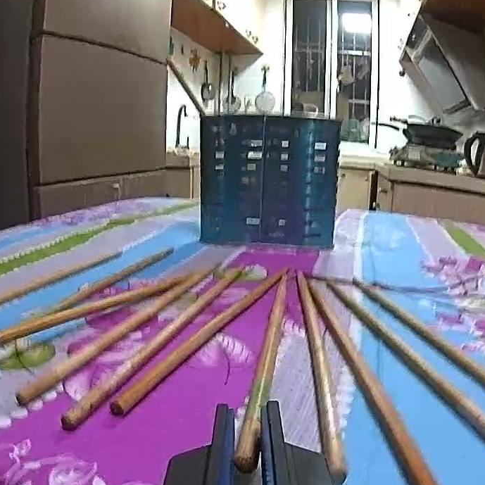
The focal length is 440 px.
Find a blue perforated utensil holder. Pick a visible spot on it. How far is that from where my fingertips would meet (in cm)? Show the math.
Where the fingertips would meet: pixel (247, 421), depth ~ 12.9 cm
Blue perforated utensil holder: pixel (270, 189), depth ~ 42.9 cm
Forward = object depth - fingertip depth = 42.9 - 12.9 = 30.0 cm
Right of the fingertips ~ 2.6 cm
Down from the fingertips ~ -15.0 cm
Straight-line distance = sqrt(forward**2 + right**2 + down**2) = sqrt(30.0**2 + 2.6**2 + (-15.0)**2) = 33.6 cm
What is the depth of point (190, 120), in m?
2.85
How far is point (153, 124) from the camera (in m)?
1.21
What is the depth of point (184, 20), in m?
2.23
